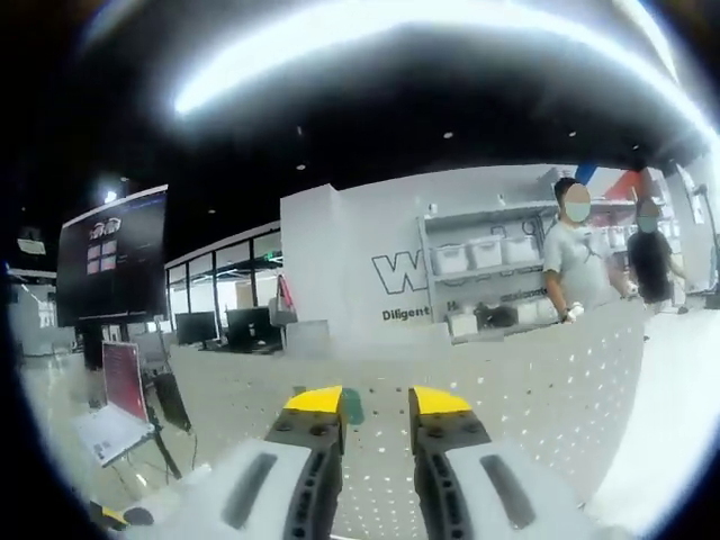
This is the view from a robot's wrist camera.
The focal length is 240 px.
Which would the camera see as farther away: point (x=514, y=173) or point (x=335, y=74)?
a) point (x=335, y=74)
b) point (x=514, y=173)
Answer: b)
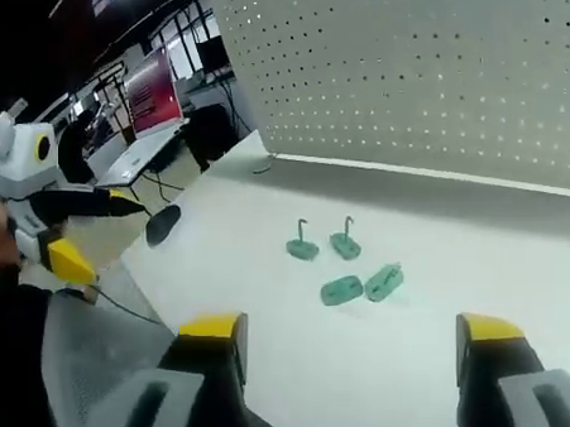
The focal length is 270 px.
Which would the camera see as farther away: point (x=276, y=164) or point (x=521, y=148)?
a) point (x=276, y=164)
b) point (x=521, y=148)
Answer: a)
